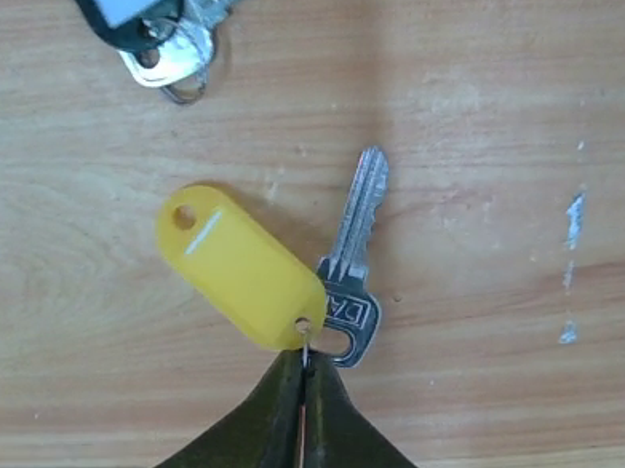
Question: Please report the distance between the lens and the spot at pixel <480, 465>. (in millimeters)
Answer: 181 millimeters

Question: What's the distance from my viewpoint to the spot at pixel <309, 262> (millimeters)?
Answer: 160 millimeters

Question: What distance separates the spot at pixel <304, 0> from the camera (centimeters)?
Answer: 13.9 centimeters

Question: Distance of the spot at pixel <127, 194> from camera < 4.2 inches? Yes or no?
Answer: No

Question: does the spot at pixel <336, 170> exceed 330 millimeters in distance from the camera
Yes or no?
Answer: No

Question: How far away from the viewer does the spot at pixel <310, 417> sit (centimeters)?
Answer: 10.0 centimeters

